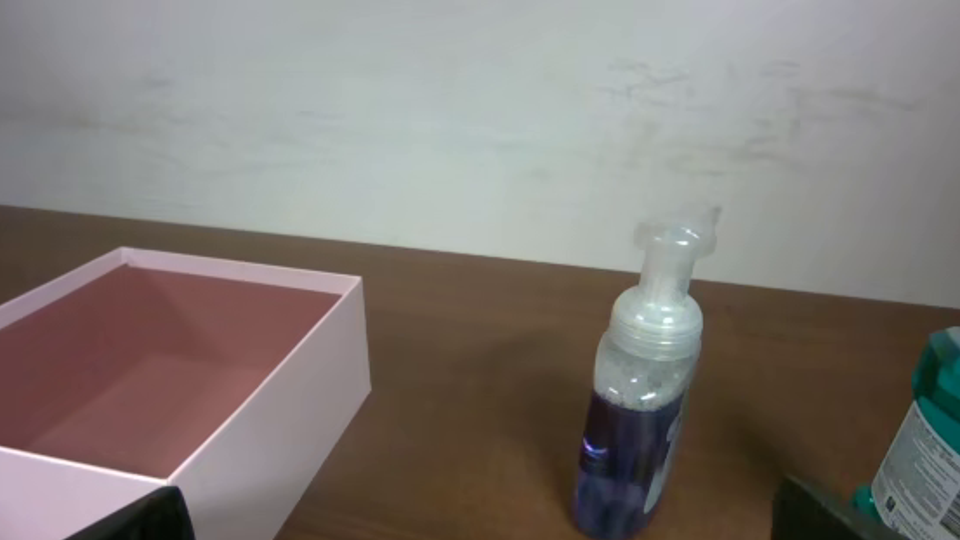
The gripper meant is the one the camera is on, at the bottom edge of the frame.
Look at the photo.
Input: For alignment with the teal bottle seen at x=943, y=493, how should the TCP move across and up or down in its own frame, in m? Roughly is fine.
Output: 0.20 m to the right, 0.09 m down
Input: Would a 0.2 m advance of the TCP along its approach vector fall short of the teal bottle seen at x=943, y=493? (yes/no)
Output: no
